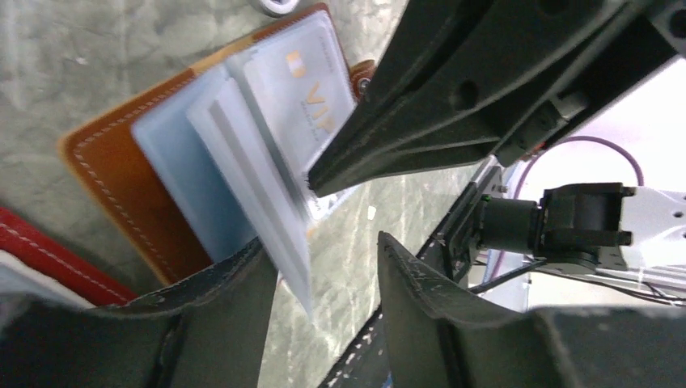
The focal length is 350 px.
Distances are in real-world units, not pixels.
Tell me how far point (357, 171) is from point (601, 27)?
0.090m

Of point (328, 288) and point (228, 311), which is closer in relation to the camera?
point (228, 311)

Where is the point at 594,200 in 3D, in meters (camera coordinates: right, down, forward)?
(0.242, 0.004, 0.332)

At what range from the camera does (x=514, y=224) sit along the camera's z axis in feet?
1.257

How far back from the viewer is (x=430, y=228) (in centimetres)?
33.7

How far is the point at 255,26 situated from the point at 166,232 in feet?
0.335

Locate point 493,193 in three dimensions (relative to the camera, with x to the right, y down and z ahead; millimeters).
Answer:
(202, -3, 463)

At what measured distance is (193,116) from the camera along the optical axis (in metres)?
0.094

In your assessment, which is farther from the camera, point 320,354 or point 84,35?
point 320,354

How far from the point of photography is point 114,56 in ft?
0.391

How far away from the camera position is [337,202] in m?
0.197

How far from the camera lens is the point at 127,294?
0.400 ft

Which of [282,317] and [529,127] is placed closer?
[529,127]

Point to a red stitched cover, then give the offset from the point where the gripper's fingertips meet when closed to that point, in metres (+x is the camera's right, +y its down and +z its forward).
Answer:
(48, 250), offset (-0.081, -0.001, -0.047)

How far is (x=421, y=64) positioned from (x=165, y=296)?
97 mm

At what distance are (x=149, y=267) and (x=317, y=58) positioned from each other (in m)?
0.123

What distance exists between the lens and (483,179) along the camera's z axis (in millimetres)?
452

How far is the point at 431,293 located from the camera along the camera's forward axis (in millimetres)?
82
